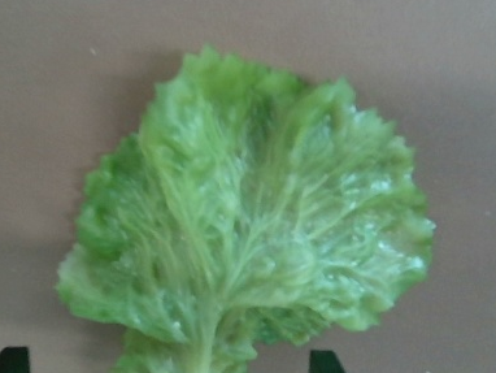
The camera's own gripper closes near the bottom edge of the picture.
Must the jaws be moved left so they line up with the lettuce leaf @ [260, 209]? No.
